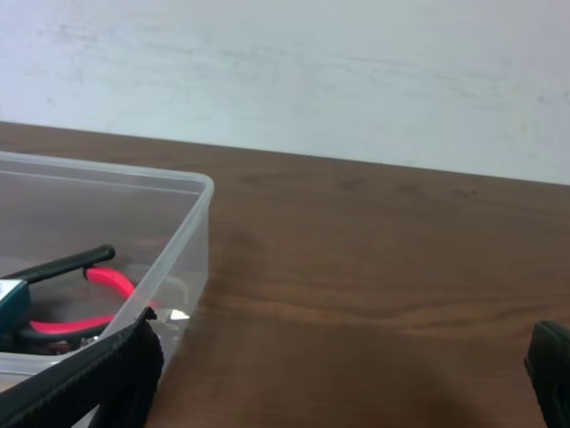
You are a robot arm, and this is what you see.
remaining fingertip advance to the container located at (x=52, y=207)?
227 mm.
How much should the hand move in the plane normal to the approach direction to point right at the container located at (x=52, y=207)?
Left 250 mm, down 62 mm.
